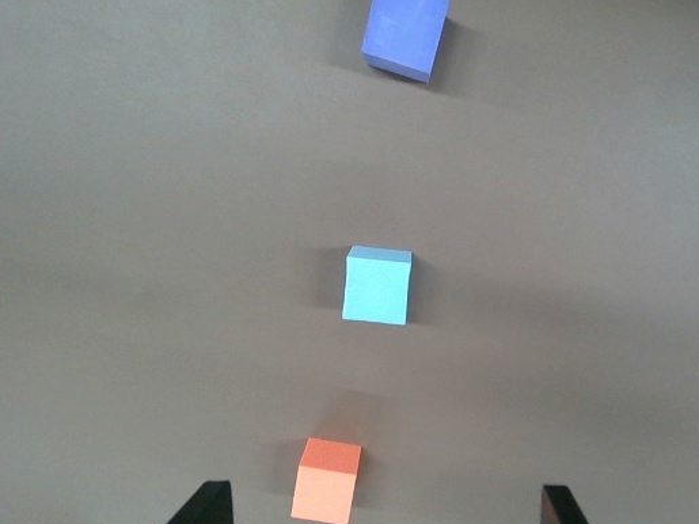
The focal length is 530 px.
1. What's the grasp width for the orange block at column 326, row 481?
6.1 centimeters.
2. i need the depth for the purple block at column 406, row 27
42.4 centimeters.
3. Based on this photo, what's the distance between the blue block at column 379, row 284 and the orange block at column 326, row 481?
21.8 centimeters.
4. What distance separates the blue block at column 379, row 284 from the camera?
47.8 centimeters.
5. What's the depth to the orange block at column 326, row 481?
53.9 centimeters.
